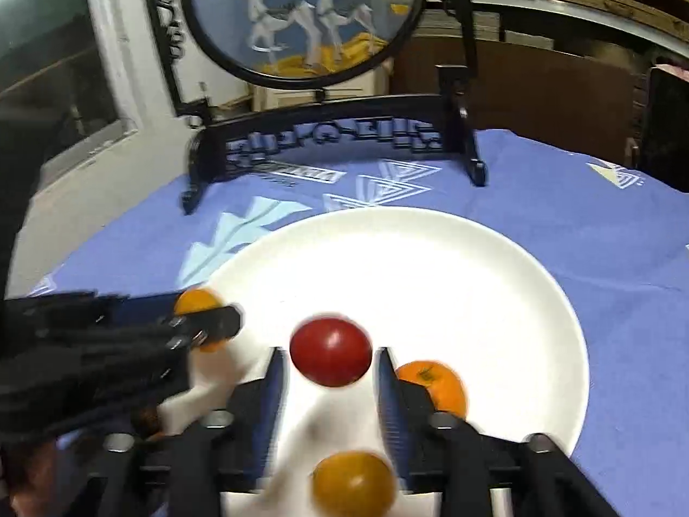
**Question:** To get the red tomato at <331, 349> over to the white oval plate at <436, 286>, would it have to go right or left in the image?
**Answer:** right

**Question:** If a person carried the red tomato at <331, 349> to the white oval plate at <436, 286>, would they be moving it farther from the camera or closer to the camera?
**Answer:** farther

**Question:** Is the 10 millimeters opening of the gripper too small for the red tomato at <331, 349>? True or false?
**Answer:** true

